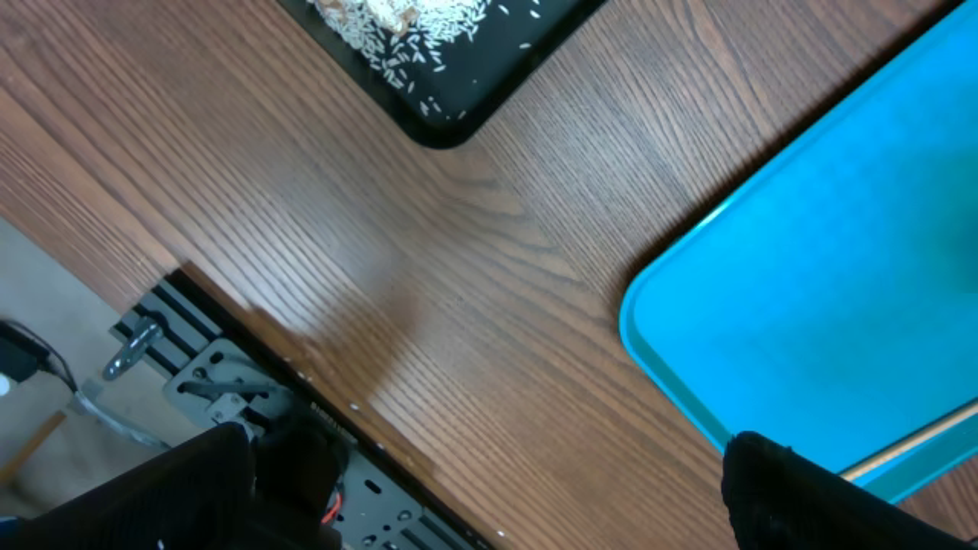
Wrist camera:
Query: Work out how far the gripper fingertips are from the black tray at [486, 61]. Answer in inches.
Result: 10.2 in.
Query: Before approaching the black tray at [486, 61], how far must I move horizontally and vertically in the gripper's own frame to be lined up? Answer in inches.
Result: Left by 0.1 in, up by 2.3 in.
